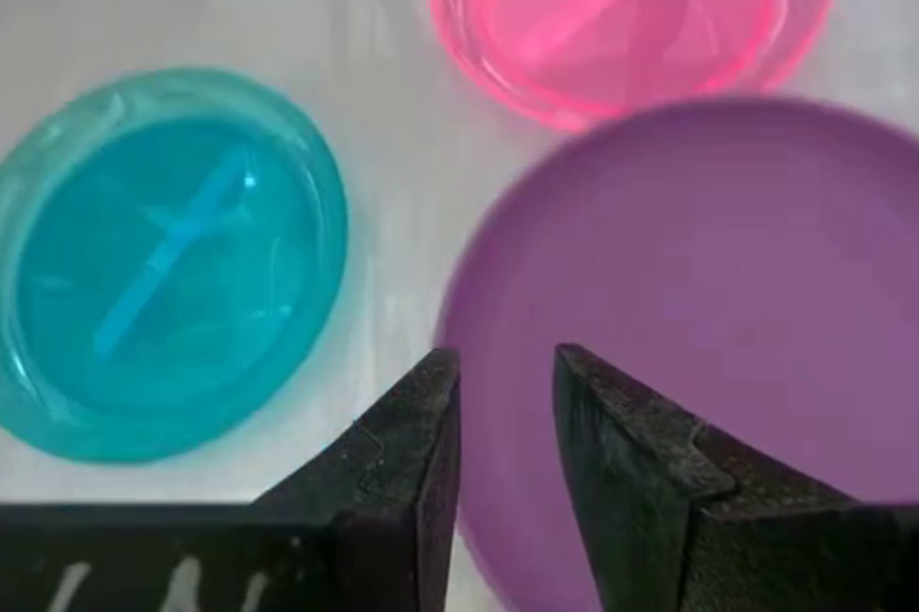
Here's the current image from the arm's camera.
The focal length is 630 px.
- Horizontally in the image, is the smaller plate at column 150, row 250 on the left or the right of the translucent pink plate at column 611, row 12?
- Left
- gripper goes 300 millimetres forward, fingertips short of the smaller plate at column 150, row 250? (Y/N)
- N
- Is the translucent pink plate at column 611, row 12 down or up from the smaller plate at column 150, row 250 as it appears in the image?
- Up
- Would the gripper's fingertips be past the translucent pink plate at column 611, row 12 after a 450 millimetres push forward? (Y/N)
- Y
